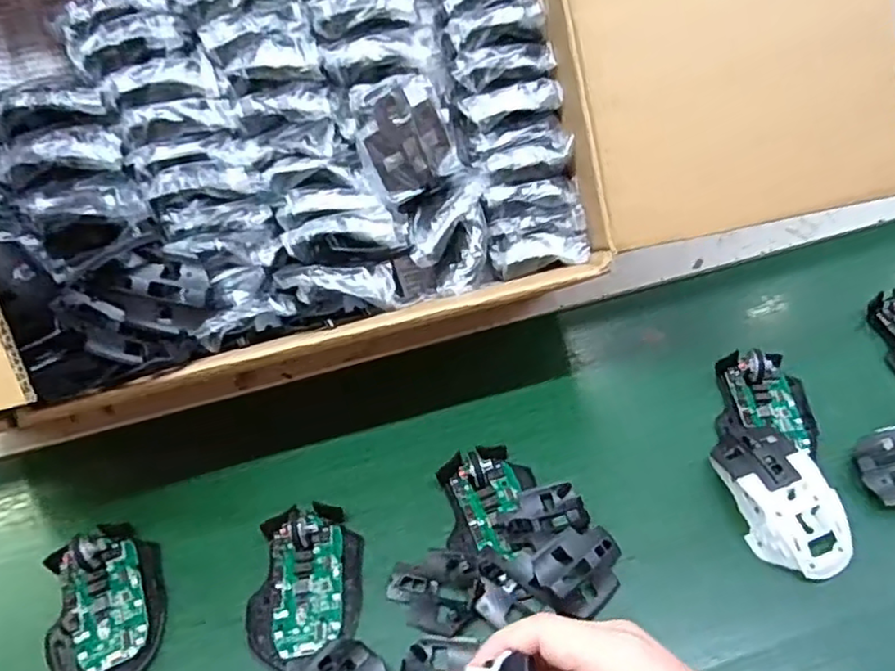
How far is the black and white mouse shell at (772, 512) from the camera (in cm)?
45.7
